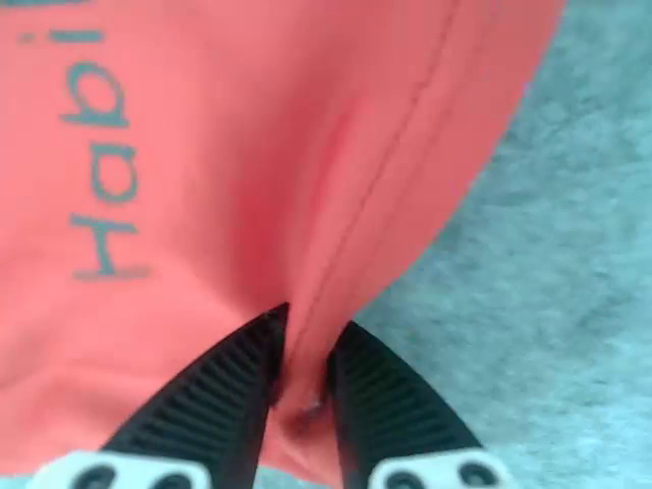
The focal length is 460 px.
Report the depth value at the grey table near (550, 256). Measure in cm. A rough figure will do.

Maybe 12cm.

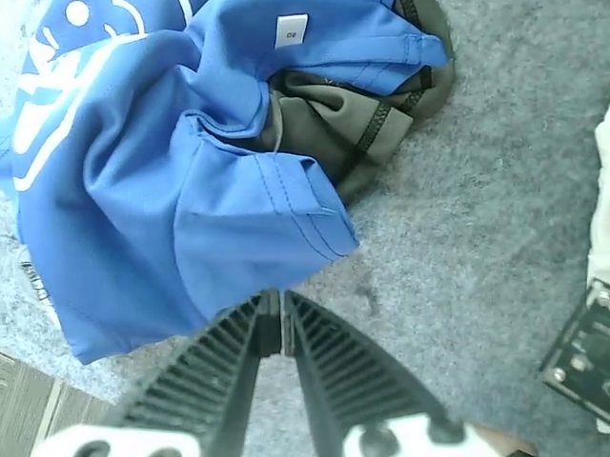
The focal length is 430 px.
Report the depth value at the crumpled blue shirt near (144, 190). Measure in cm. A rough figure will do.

Maybe 17cm.

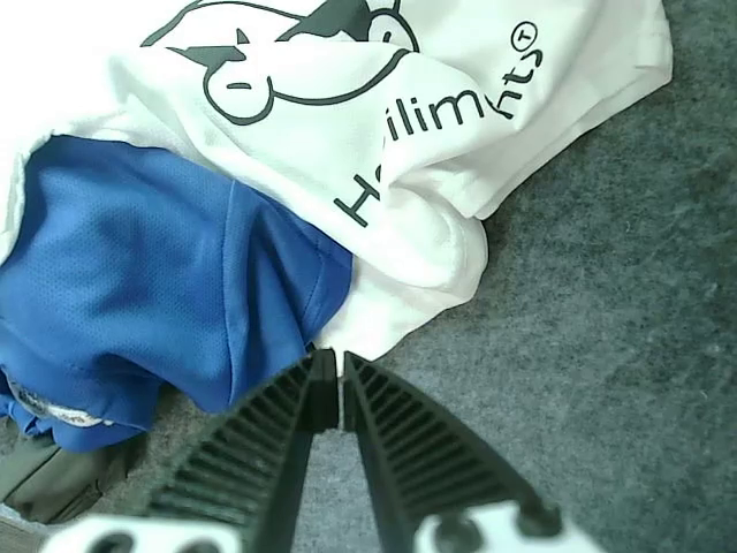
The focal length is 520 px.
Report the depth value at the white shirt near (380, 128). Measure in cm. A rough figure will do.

Maybe 22cm.

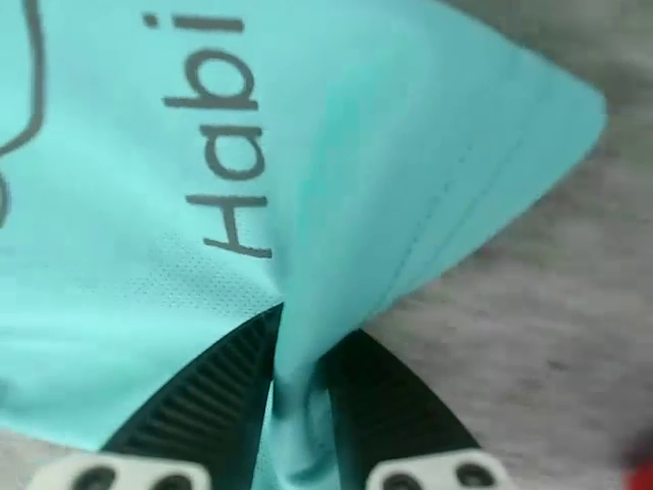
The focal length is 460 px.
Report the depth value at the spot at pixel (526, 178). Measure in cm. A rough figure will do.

Maybe 10cm.

